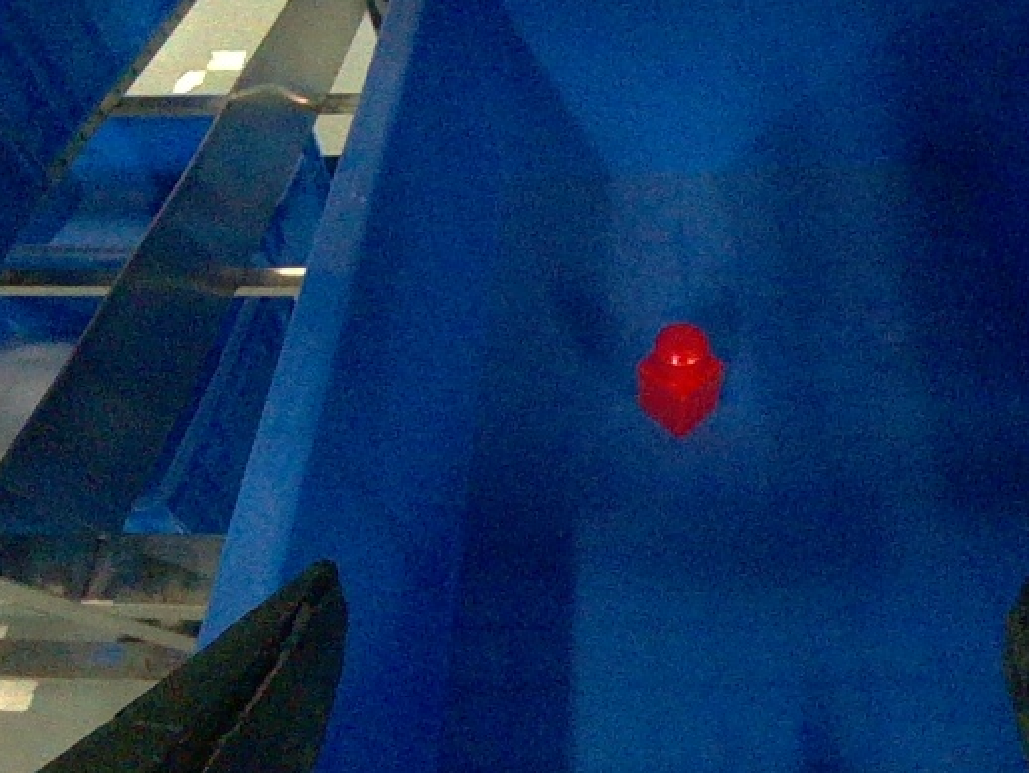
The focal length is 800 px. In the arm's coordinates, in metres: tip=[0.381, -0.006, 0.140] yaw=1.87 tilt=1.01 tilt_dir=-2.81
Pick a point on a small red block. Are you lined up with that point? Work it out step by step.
Small red block: at (680, 378)
Going straight down, the gripper lands at: (664, 756)
Offset right in the image ≈ 0.011 m
Offset up in the image ≈ 0.168 m
Image right, in the arm's axes = (cos(yaw), sin(yaw)) = (cos(1.87), sin(1.87)) = (-0.295, 0.956)
Image up, in the arm's axes = (-sin(yaw), cos(yaw)) = (-0.956, -0.295)
Move = offset right × image right + offset up × image up = 0.011 × (-0.295, 0.956) + 0.168 × (-0.956, -0.295) = (-0.164, -0.039) m
Goal = tip + move = (0.381, -0.006) + (-0.164, -0.039) = (0.217, -0.045) m
Length of the move = √((-0.164)² + (-0.039)²) = 0.169 m
Lined up (within 0.02 m)? 0.169 ≥ 0.02, so no
